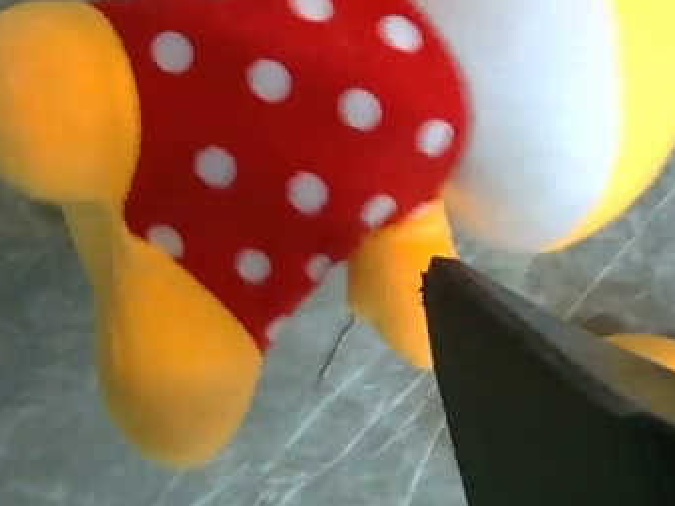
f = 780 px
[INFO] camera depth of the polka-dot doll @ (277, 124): 151 millimetres.
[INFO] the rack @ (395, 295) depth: Not in this picture.
